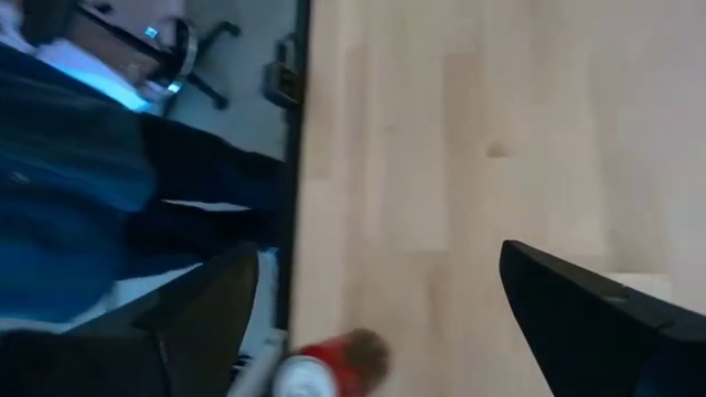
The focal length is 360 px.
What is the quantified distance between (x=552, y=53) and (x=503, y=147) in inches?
4.18

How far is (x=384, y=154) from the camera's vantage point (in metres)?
0.421

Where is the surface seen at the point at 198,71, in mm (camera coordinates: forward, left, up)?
(1868, 816, 665)

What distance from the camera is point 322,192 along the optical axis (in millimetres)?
449

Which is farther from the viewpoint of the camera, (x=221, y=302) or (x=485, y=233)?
(x=485, y=233)

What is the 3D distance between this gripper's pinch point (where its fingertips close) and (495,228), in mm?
277

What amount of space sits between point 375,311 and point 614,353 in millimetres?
343

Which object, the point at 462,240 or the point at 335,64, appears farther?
the point at 335,64

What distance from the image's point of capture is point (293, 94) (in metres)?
0.471

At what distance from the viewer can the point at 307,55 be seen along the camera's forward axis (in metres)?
0.499

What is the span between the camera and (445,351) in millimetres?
354

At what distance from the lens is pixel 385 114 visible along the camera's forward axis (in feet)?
1.412

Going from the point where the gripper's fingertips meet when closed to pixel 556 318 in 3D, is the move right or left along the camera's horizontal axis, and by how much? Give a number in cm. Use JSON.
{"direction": "right", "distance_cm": 3.5}

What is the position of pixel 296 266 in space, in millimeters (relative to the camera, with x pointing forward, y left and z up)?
(447, 72, -84)

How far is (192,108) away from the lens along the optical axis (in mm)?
1831

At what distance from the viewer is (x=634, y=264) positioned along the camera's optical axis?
0.988 ft

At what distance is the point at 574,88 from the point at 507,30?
97mm

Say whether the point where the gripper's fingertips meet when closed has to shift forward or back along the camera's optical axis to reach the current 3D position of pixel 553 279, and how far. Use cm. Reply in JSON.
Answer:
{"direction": "back", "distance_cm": 2.9}

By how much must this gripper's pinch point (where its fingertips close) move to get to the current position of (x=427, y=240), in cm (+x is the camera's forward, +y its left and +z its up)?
(27.2, -6.7, -2.7)

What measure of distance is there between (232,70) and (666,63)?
5.784ft

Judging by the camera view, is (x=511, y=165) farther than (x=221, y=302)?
Yes

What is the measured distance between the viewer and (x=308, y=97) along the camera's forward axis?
486 millimetres

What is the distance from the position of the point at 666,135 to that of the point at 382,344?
32.8cm

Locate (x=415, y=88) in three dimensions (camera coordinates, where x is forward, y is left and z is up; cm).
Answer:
(42.0, -7.1, 12.8)

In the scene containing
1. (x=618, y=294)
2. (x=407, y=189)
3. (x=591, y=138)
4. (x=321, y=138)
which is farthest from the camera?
(x=321, y=138)

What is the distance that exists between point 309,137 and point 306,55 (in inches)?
4.77

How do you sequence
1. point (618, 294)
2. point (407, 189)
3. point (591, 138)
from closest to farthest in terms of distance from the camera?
point (618, 294) → point (591, 138) → point (407, 189)
